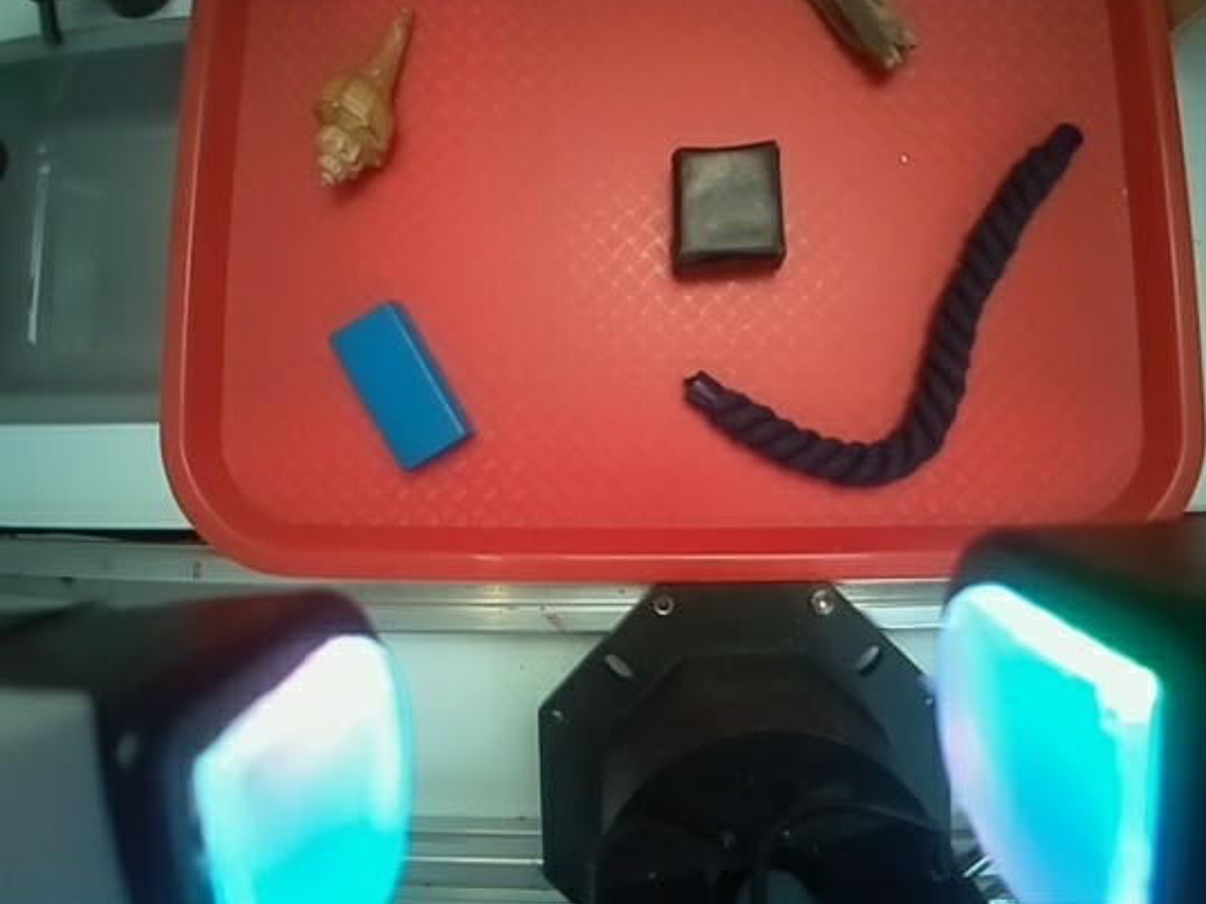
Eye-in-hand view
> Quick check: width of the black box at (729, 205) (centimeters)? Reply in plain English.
My estimate is 4.2 centimetres.
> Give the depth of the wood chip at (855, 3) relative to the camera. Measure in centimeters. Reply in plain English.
I'd estimate 30.2 centimetres.
